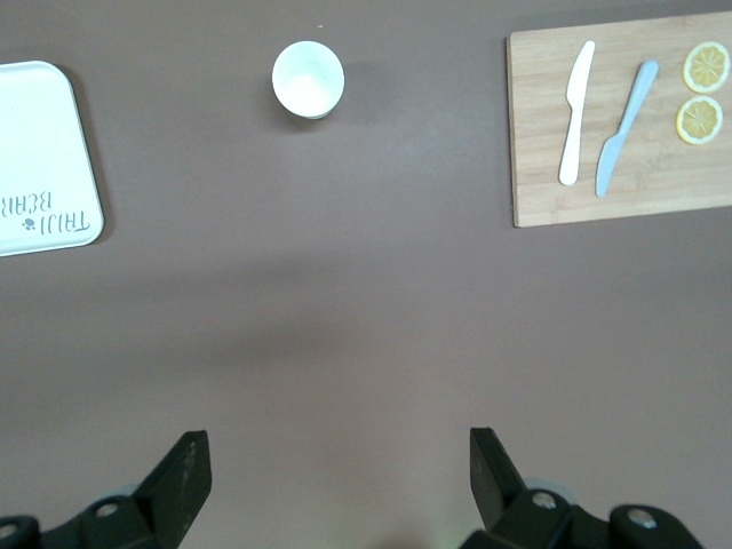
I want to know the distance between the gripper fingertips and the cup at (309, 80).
Looks like 43.2 centimetres.
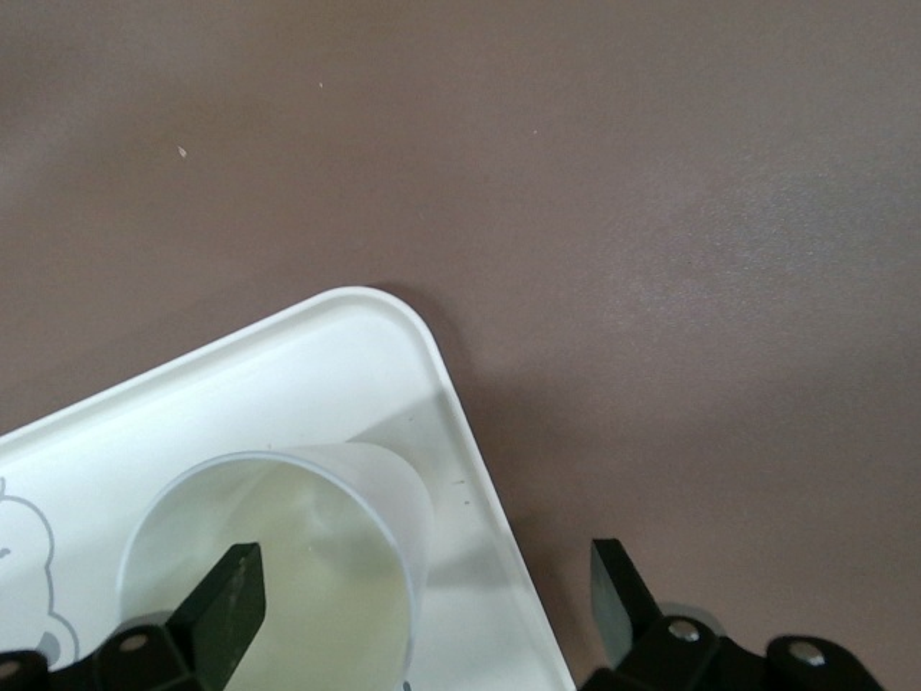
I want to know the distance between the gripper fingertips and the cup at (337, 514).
Looks like 6.2 centimetres.
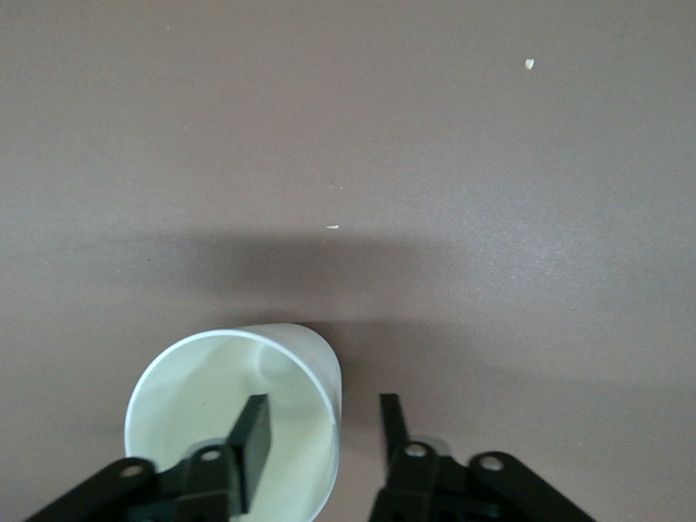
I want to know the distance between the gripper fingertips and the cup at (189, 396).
Looks like 5.8 centimetres.
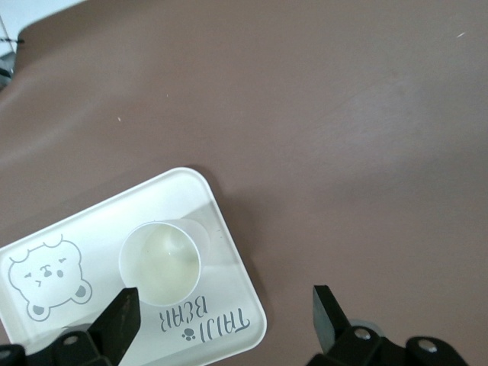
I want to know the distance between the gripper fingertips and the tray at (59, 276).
Looks like 30.2 centimetres.
